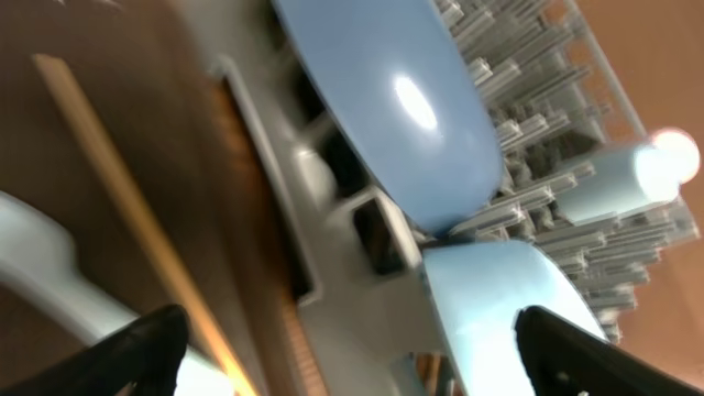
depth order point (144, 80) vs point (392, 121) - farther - Point (144, 80).
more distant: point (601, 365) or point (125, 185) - Point (125, 185).
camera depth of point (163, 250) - 7in.
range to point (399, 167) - 6in.
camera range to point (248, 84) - 8in.
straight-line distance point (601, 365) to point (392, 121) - 4in.
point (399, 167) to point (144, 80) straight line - 6in.
